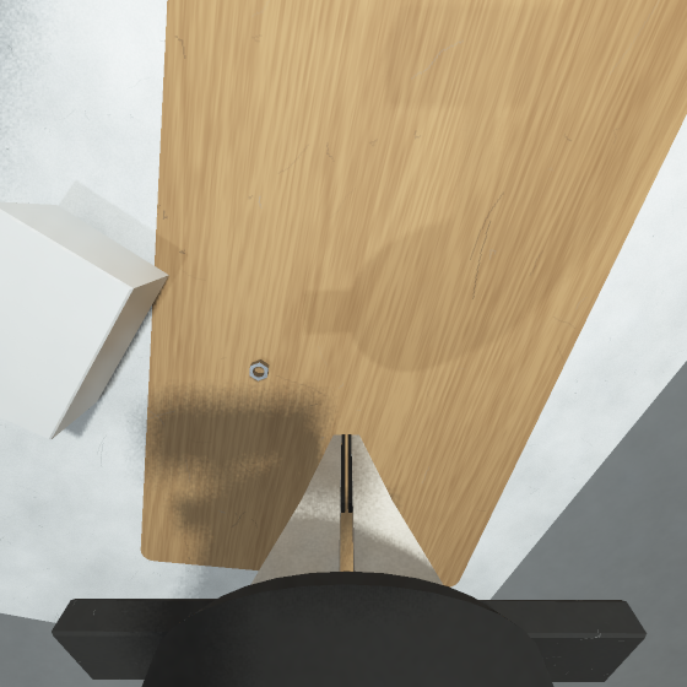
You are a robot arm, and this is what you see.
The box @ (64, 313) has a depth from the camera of 5.4 inches.
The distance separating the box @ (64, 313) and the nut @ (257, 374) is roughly 3.4 inches.
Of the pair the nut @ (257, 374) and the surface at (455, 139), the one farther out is the nut @ (257, 374).
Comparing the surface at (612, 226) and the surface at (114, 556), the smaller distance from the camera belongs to the surface at (612, 226).
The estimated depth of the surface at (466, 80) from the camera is 5.9 inches.
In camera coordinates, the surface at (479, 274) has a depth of 7.1 inches.
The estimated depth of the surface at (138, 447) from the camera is 7.9 inches.
